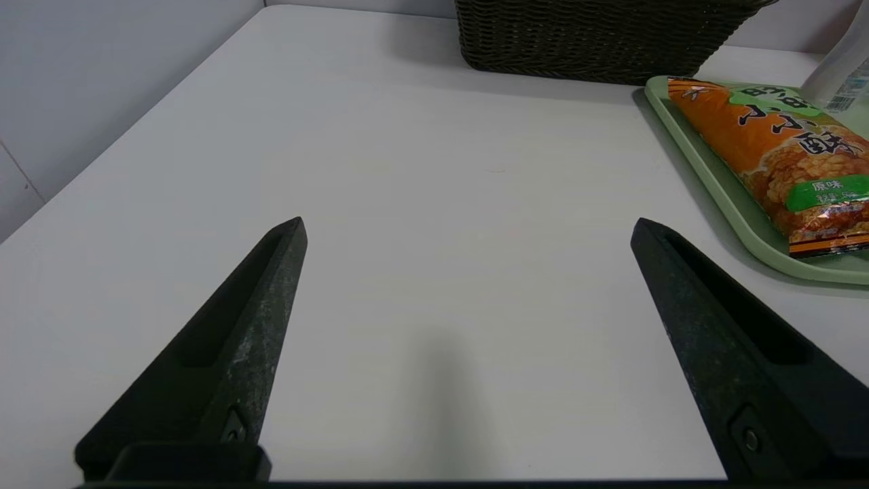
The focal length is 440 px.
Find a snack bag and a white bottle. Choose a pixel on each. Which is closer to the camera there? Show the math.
Snack bag: at (795, 155), depth ≈ 27.5 cm
White bottle: at (834, 87), depth ≈ 38.2 cm
Compare the depths: 27.5 < 38.2
Closer to the camera: snack bag
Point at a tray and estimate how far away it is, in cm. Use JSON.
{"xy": [843, 269], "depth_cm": 26.2}
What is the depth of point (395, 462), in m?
0.172
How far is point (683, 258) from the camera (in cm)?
10.3
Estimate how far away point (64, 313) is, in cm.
21.0
